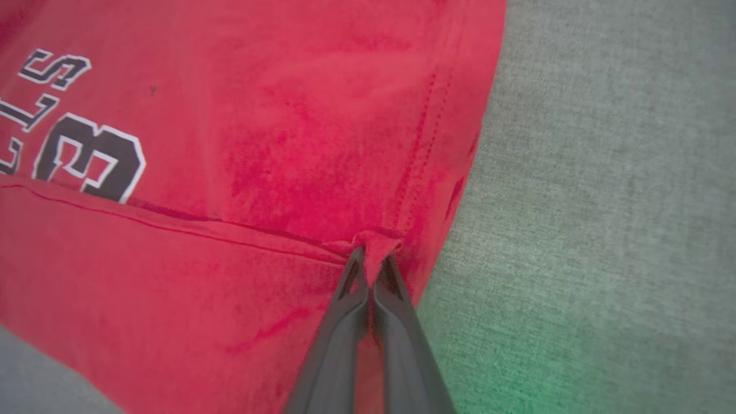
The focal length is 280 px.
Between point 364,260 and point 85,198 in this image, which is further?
point 85,198

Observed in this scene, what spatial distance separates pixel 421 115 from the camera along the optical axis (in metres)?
0.101

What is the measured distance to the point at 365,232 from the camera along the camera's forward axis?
0.099m

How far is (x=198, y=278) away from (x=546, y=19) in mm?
174

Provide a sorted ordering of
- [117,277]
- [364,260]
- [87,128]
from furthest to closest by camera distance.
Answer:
[87,128], [117,277], [364,260]

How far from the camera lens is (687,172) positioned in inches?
3.63

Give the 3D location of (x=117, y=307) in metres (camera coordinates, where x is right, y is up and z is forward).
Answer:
(-0.103, -0.041, 0.113)

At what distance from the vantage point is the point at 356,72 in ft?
0.366

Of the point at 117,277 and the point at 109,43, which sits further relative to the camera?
the point at 109,43

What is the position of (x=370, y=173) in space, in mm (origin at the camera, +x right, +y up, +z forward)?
(1, 12, 102)

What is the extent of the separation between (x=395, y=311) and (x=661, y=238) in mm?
91

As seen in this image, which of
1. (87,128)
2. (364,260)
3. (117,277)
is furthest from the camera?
(87,128)

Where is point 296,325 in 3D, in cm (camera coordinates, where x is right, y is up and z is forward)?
(-2.5, -4.1, 9.8)

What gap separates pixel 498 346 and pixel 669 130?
0.096 m

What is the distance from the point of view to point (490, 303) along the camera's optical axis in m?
0.094

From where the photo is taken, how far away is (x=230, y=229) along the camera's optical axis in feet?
0.357

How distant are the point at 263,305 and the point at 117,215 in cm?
8.2

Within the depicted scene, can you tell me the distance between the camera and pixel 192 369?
0.338ft

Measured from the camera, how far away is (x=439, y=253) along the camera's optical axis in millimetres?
100

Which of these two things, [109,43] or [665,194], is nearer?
[665,194]

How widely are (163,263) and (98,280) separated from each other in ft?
0.114

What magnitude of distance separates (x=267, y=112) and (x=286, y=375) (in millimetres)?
98

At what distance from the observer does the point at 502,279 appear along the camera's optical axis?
0.095 meters
